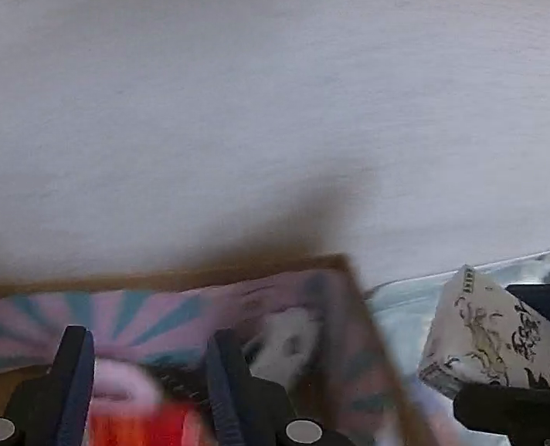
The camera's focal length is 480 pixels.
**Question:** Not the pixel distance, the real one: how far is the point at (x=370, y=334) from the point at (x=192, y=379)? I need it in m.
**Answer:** 0.133

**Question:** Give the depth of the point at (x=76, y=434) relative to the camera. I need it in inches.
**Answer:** 3.2

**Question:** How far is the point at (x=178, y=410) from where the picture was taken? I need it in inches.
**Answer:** 12.6

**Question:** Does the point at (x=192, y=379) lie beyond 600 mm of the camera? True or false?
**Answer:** False.

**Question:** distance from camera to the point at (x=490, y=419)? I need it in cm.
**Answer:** 18.8

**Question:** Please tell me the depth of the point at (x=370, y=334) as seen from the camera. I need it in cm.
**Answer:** 31.1

